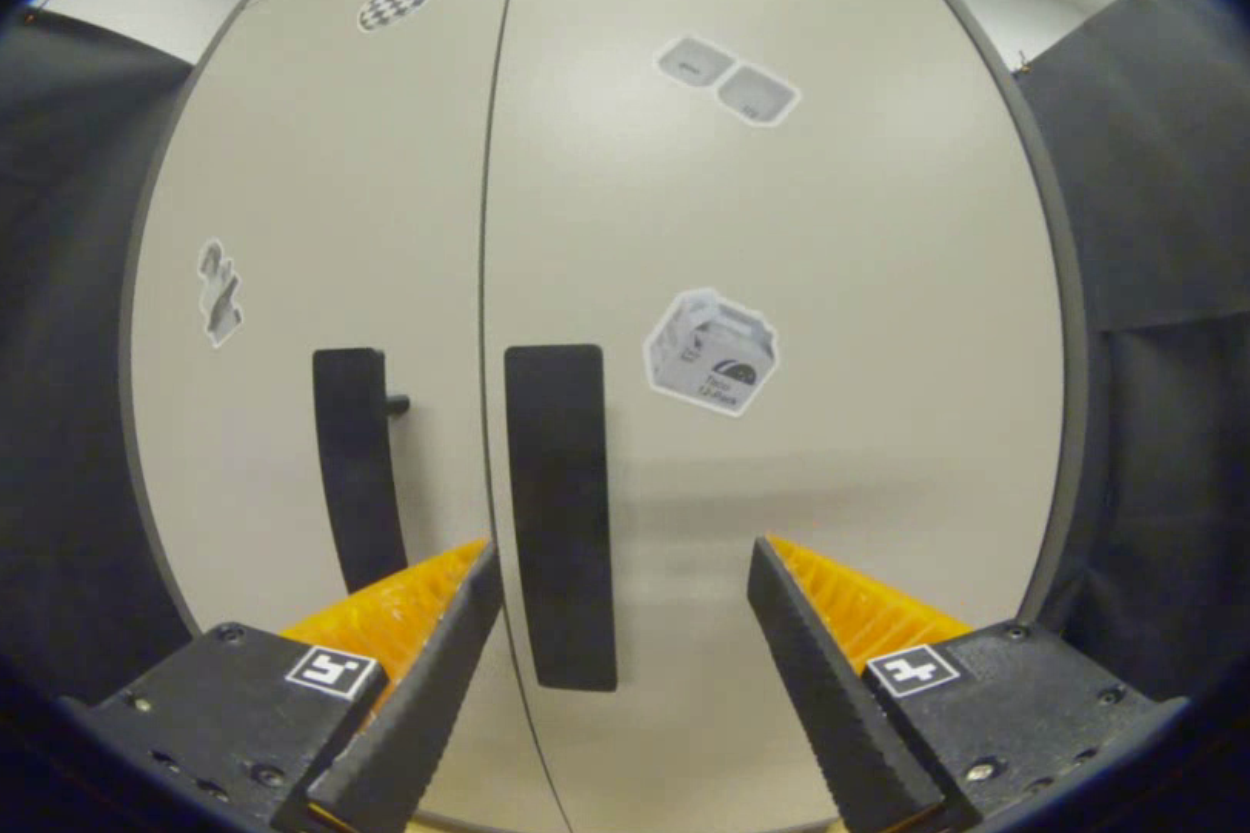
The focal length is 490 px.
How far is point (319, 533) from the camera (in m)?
0.183
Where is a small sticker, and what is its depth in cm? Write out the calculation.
Position in the image: (708, 348)
Edge pixels: (656, 324), (767, 382)
Span in the image = sqrt((767 - 656)^2 + (382 - 324)^2) = 125 px
Actual span: about 4.5 cm
Distance from the camera = focal length * actual span / span in the image = 490 * 4.5 / 125 = 17.6 cm
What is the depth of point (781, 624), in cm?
10.5
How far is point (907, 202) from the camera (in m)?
0.163
